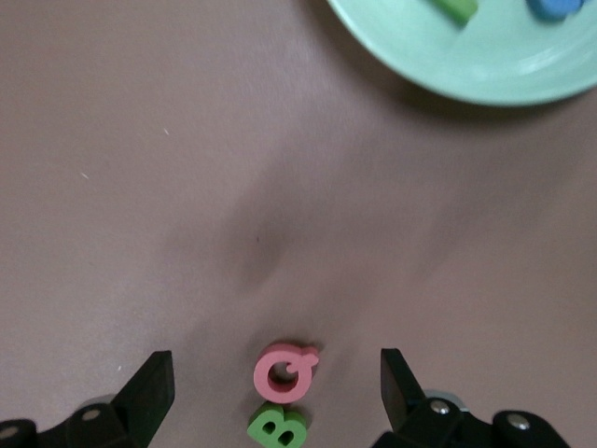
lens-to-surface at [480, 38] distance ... 17.9 cm.
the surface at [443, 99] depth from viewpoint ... 18.6 cm.
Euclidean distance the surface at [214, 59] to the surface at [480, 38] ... 13.4 cm.
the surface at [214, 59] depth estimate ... 18.2 cm.
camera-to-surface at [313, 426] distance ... 21.4 cm.
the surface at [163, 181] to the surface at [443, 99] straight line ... 15.3 cm.
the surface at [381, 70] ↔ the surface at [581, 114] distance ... 11.0 cm.
